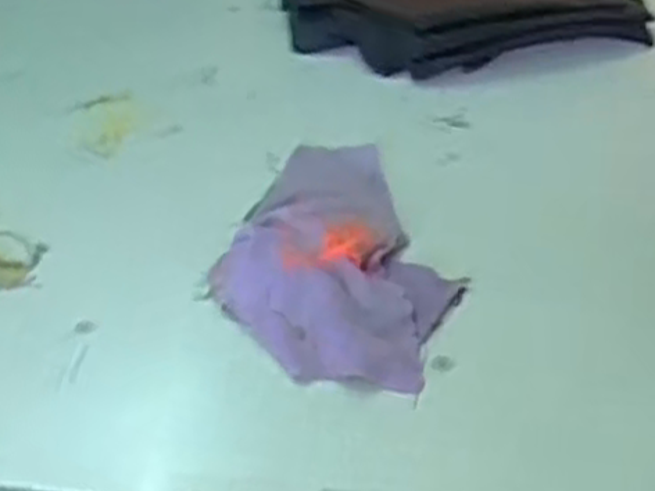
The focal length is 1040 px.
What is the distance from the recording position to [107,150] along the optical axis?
2.675ft

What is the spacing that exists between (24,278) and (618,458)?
382 millimetres

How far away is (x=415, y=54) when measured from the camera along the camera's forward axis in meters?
0.90

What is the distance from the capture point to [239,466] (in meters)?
0.56

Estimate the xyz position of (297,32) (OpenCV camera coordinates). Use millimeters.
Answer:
(-27, -192, 949)

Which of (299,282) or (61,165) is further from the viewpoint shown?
(61,165)

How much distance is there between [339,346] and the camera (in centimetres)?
60.2

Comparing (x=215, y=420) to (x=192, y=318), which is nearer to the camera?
(x=215, y=420)

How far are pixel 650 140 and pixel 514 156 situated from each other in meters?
0.12

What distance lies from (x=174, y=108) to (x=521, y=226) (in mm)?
296

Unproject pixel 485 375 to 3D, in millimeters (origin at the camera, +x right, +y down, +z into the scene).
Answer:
(94, 77, 619)

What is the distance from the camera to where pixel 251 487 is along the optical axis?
54.4cm

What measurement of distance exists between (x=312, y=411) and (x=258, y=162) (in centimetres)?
26.1

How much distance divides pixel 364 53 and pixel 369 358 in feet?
1.25

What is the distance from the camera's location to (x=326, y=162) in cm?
75.6

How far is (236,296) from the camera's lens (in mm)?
642

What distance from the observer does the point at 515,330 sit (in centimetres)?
67.4

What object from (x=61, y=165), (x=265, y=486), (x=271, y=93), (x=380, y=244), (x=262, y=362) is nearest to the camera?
(x=265, y=486)

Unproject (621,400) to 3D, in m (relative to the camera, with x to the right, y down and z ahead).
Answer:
(0.174, 0.091, 0.613)

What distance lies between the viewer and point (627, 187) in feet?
2.73

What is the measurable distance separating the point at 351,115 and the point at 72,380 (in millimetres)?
352

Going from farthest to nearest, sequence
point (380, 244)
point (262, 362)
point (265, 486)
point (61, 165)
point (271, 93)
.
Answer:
point (271, 93)
point (61, 165)
point (380, 244)
point (262, 362)
point (265, 486)
